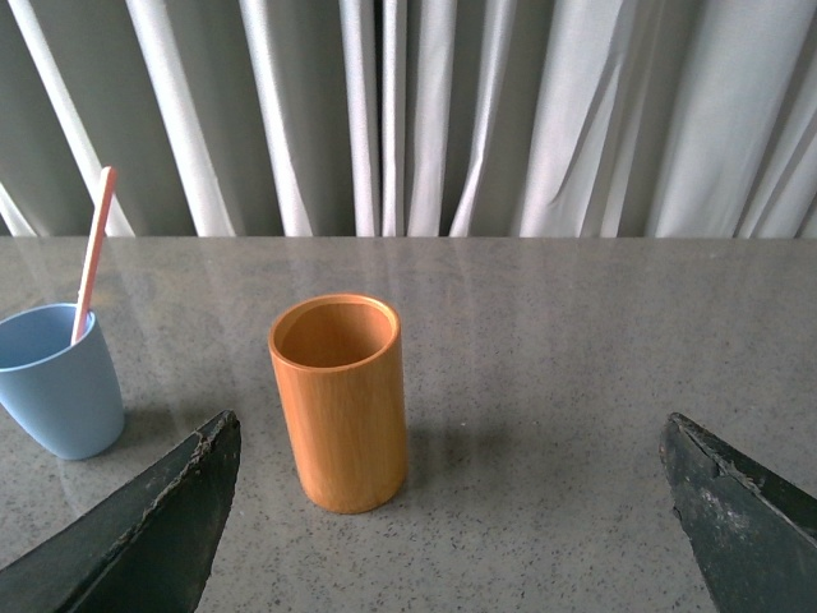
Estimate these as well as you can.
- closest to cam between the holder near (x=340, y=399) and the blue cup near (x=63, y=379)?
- The holder.
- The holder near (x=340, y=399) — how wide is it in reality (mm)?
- Roughly 75 mm.
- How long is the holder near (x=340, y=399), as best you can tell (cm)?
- Roughly 15 cm.
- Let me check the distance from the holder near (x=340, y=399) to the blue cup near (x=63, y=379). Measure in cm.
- Roughly 20 cm.
